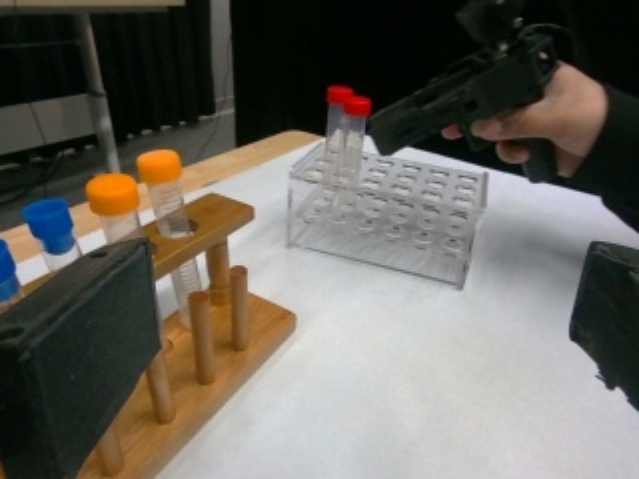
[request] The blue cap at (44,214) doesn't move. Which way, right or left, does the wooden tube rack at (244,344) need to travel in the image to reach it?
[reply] left
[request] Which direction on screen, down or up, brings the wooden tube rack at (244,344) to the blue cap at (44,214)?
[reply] up
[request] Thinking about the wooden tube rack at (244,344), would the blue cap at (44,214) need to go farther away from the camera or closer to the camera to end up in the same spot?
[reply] farther
